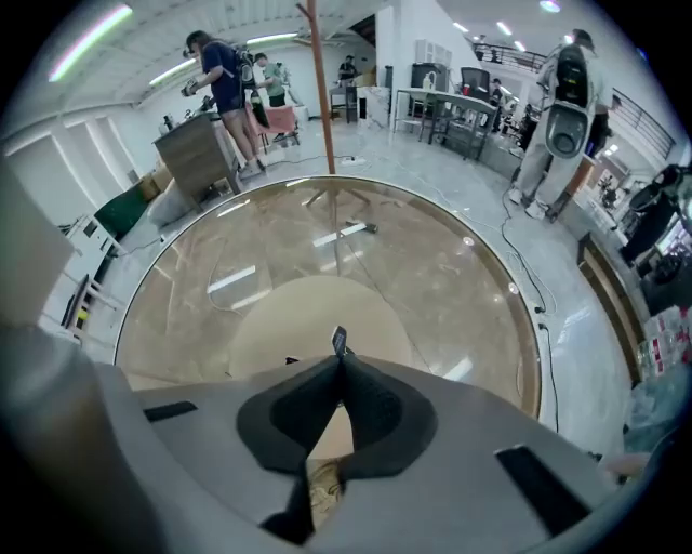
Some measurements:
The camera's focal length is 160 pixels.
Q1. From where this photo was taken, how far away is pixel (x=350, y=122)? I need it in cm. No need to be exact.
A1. 303 cm.

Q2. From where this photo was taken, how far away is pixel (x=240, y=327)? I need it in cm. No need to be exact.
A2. 39 cm.

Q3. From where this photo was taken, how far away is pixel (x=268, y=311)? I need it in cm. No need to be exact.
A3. 41 cm.

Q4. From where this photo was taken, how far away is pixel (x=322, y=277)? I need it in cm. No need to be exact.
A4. 46 cm.

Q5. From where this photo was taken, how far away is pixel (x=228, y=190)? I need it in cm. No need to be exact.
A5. 129 cm.

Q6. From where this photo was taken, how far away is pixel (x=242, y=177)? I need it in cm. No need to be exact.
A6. 140 cm.

